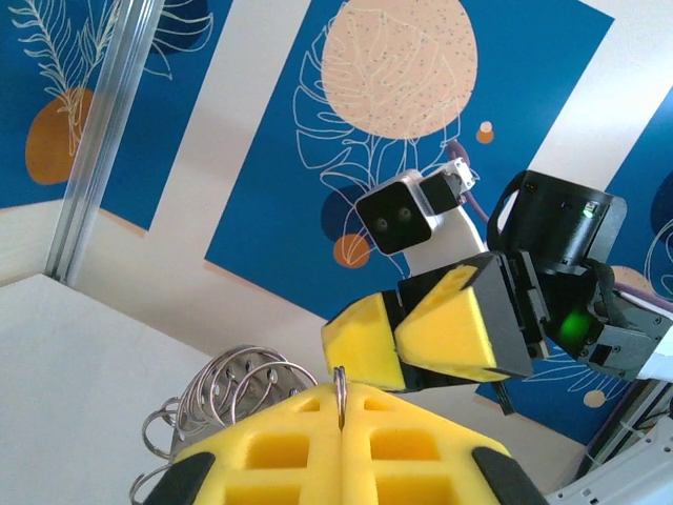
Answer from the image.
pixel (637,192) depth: 64 cm
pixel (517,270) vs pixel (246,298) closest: pixel (517,270)
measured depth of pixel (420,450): 7 cm
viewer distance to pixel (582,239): 26 cm
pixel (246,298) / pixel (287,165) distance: 25 cm
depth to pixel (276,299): 74 cm
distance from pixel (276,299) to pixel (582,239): 55 cm
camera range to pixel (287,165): 68 cm
